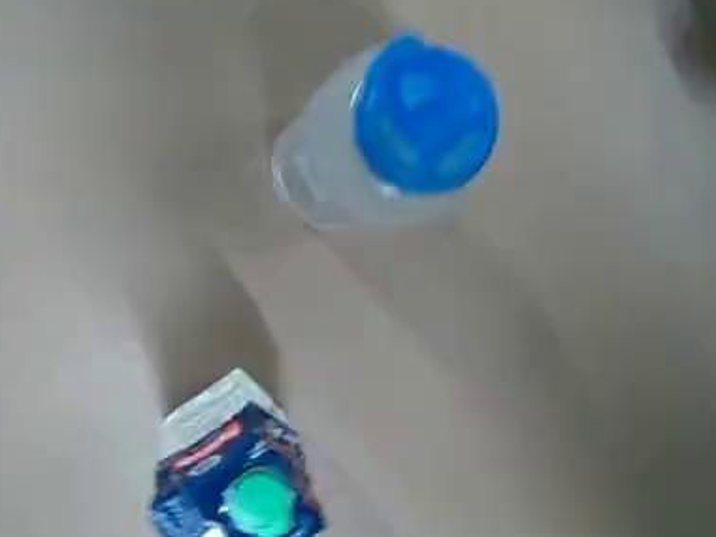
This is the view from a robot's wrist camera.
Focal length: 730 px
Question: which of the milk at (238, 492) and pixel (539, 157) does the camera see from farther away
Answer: pixel (539, 157)

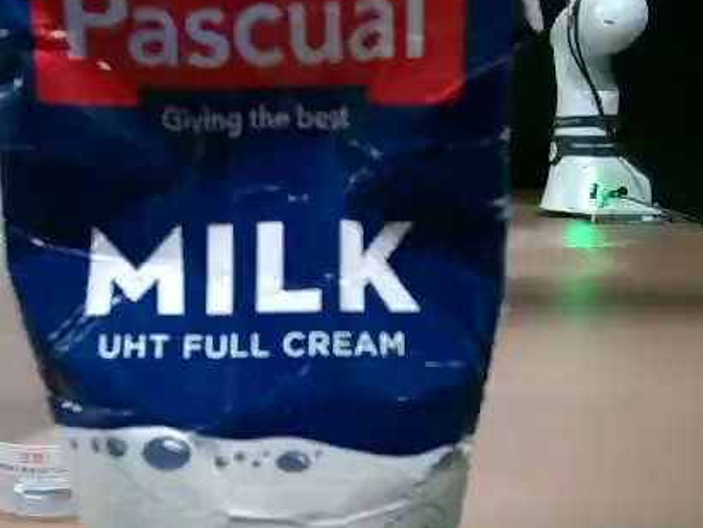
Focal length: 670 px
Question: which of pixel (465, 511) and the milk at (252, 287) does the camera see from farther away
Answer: pixel (465, 511)

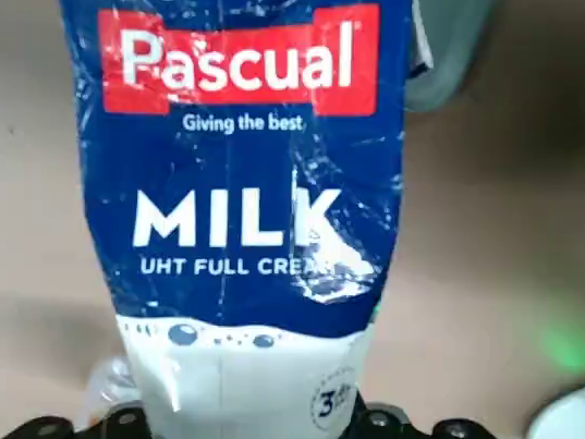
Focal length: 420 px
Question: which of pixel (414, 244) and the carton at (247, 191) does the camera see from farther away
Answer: pixel (414, 244)

